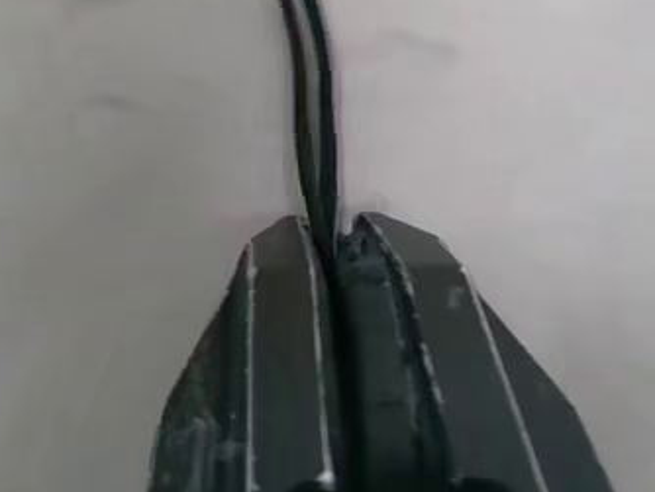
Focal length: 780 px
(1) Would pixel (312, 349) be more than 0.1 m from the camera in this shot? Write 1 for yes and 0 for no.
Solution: 0
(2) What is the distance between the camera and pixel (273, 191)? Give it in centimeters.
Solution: about 11 cm
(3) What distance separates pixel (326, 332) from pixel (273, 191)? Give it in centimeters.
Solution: about 4 cm
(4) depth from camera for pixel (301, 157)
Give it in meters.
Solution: about 0.11 m
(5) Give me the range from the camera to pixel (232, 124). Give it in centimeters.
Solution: about 11 cm
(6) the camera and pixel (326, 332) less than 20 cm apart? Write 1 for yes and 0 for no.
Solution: 1
